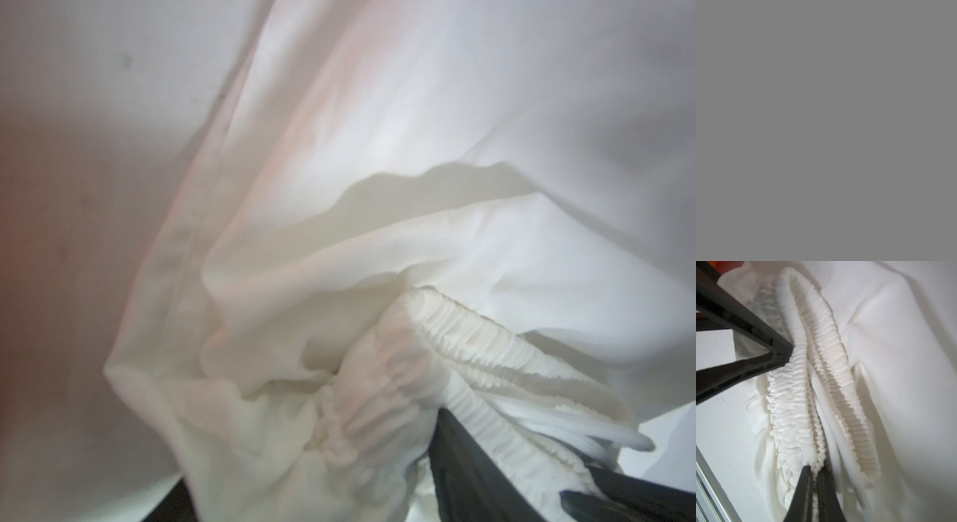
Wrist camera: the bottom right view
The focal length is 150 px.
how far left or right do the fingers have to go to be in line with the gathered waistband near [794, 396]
I need to move sideways to line up with the gathered waistband near [794, 396], and the move is 12 millimeters to the left.
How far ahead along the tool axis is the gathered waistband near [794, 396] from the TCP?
The gathered waistband near [794, 396] lies ahead of the gripper tips, along the gripper axis, by 25 millimeters.
